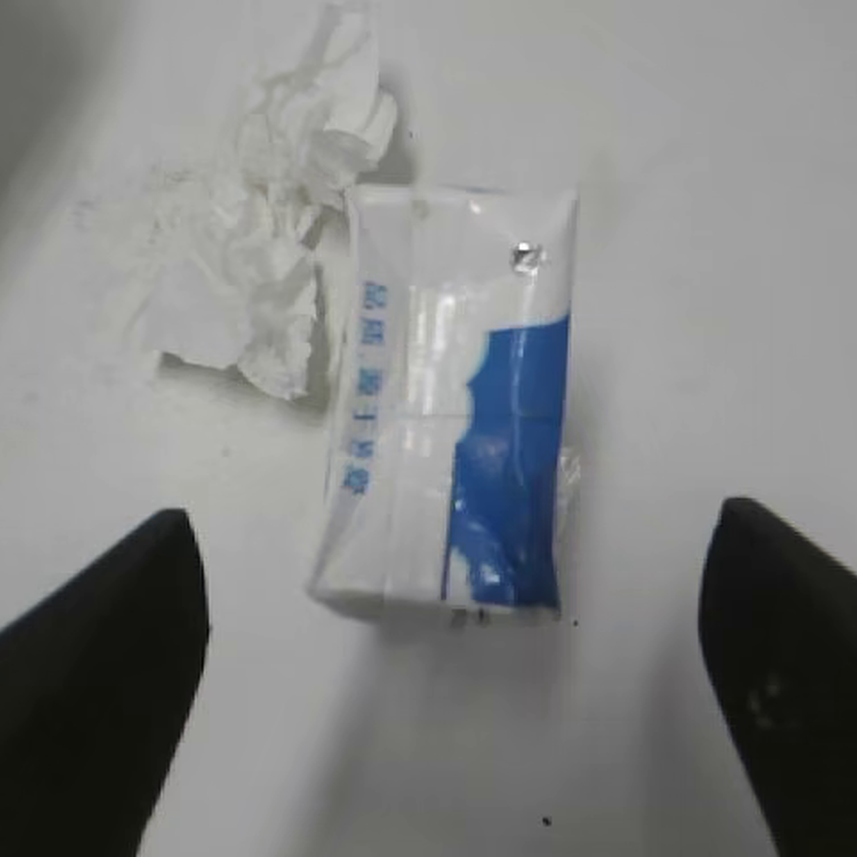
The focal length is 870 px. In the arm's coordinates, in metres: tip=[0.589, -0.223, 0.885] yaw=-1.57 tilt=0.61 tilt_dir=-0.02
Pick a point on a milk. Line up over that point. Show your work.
Milk: pixel (447, 429)
Going straight down, the gripper lands at: (461, 579)
Gap right in the picture ≈ -0.002 m
Gap up in the picture ≈ 0.020 m
Picture right, in the arm's axes = (cos(yaw), sin(yaw)) = (cos(-1.57), sin(-1.57)) = (0.001, -1.000)
Picture up, in the arm's axes = (-sin(yaw), cos(yaw)) = (1.000, 0.001)
Move = gap right · picture right + gap up · picture up = -0.002 · (0.001, -1.000) + 0.020 · (1.000, 0.001) = (0.020, 0.002) m
Goal = tip + move = (0.589, -0.223) + (0.020, 0.002) = (0.609, -0.221) m
Distance to move = √(0.020² + 0.002²) = 0.02010 m
Lined up before the move (within 0.02 m)? 0.02010 ≥ 0.02, so no
